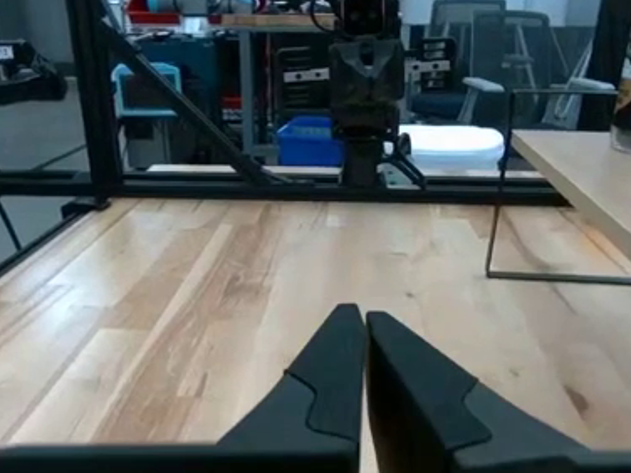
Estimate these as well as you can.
Which of the point at 517,67 or the point at 148,146 is the shorter distance from the camera?
=> The point at 148,146
What depth would a depth sensor at the camera report for the point at 47,265?
=> Approximately 1.8 feet
what is distance between the point at 47,265 and the point at 148,146
=> Approximately 7.4 feet
For this image, is the camera closer to the point at 247,259 or not, when compared with the point at 202,10?
=> Yes
Which object, the point at 175,7 or the point at 616,304, has more distance to the camera?
=> The point at 175,7
